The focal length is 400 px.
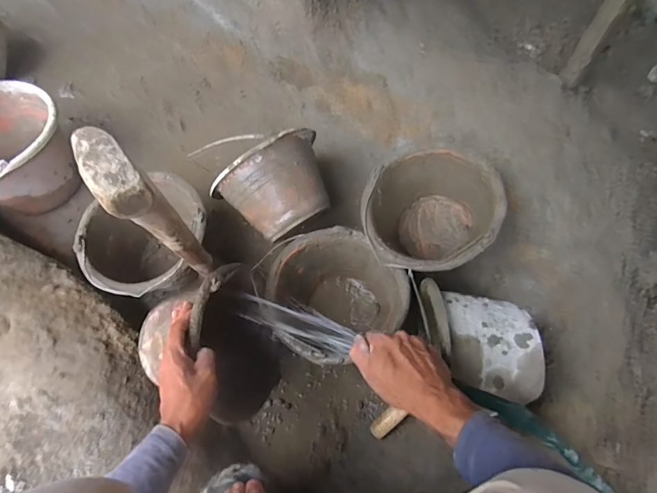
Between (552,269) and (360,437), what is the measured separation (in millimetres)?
486

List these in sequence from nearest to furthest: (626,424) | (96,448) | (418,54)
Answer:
(96,448), (626,424), (418,54)

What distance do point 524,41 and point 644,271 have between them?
686 millimetres

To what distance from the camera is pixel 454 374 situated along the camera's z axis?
1.919 ft

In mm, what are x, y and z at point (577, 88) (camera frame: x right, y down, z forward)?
(616, -390, 980)

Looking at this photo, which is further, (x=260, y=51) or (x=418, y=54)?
(x=260, y=51)

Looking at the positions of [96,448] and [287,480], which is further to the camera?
[287,480]

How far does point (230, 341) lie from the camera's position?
786 millimetres

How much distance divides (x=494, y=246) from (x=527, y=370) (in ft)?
0.99

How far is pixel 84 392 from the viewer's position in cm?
61.8

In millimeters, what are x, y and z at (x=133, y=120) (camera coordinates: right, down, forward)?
(-535, -347, 1086)

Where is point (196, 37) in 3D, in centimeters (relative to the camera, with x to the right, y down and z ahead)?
(-38.3, -60.7, 114.8)

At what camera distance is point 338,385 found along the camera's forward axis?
80.3cm

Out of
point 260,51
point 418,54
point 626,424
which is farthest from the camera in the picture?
point 260,51

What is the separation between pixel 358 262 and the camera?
82.0 cm

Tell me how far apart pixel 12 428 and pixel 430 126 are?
979 mm

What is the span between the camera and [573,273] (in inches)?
29.16

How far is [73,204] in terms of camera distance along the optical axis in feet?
3.12

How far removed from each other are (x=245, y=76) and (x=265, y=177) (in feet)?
1.57

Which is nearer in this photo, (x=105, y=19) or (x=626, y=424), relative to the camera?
(x=626, y=424)

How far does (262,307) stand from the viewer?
2.213 feet

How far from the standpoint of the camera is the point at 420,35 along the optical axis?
920 millimetres

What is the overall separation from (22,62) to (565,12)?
1.54 metres
